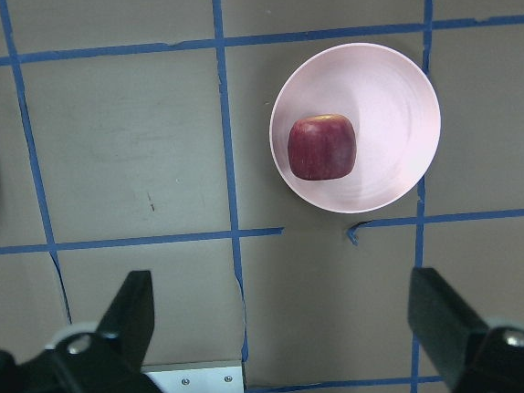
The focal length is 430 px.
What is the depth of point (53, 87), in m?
0.500
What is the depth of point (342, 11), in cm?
48.2
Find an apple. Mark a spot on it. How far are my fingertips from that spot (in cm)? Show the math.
Where the fingertips would meet: at (280, 279), depth ~ 15.9 cm
Apple: at (321, 147), depth ~ 44.4 cm
Forward = object depth - fingertip depth = 44.4 - 15.9 = 28.5 cm
Right of the fingertips ~ 6.4 cm
Down from the fingertips ~ -6.9 cm
Total distance = sqrt(forward**2 + right**2 + down**2) = sqrt(28.5**2 + 6.4**2 + (-6.9)**2) = 30.0 cm
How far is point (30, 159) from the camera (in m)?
0.521
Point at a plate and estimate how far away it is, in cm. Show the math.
Location: (392, 124)
Edges: (269, 128), (440, 128)
Size in pixels = 440 - 269 = 171 px
Actual size ~ 19.6 cm
Distance = focal length * actual size / size in pixels = 430 * 19.6 / 171 = 49.3 cm
